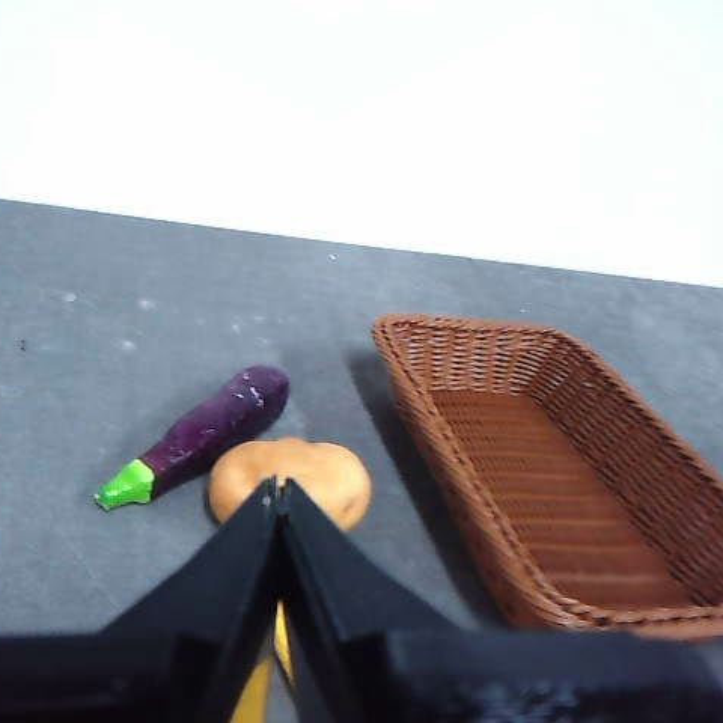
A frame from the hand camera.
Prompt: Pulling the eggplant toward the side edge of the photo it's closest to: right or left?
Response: left

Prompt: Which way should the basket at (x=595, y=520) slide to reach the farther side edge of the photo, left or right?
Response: left

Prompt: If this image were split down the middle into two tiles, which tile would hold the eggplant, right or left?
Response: left

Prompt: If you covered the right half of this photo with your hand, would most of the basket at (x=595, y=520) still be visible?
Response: no

